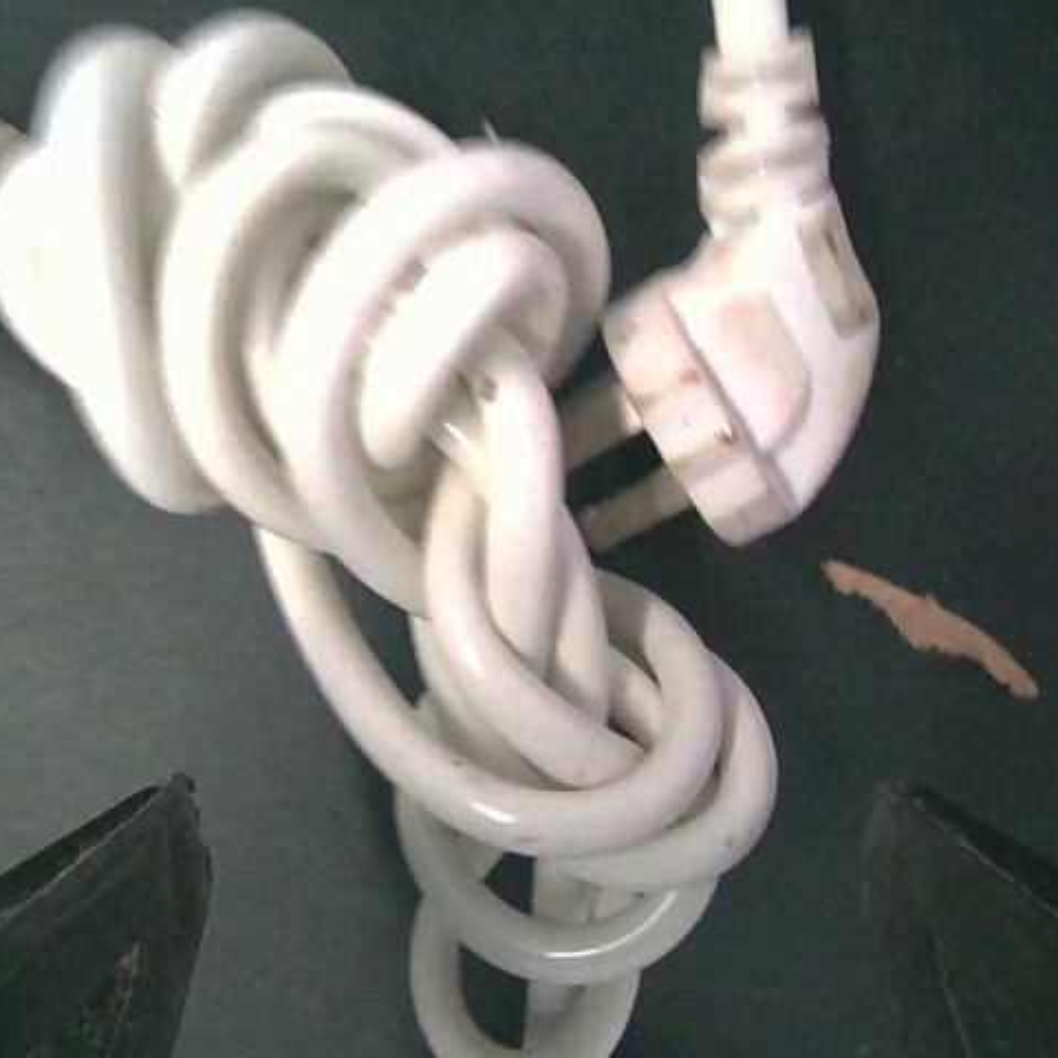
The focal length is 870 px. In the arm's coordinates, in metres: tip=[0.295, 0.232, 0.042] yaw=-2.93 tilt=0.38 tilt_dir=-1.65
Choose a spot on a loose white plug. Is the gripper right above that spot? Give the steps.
Loose white plug: at (754, 411)
Where the gripper would land: (536, 832)
Gap right in the picture ≈ 0.025 m
Gap up in the picture ≈ 0.046 m
Picture right, in the arm's axes = (cos(yaw), sin(yaw)) = (cos(-2.93), sin(-2.93)) = (-0.978, -0.210)
Picture up, in the arm's axes = (-sin(yaw), cos(yaw)) = (0.210, -0.978)
Move = gap right × picture right + gap up × picture up = 0.025 × (-0.978, -0.210) + 0.046 × (0.210, -0.978) = (-0.015, -0.050) m
Goal = tip + move = (0.295, 0.232) + (-0.015, -0.050) = (0.280, 0.182) m
Distance to move = √((-0.015)² + (-0.050)²) = 0.052 m
Lined up (within 0.02 m)? 0.052 ≥ 0.02, so no
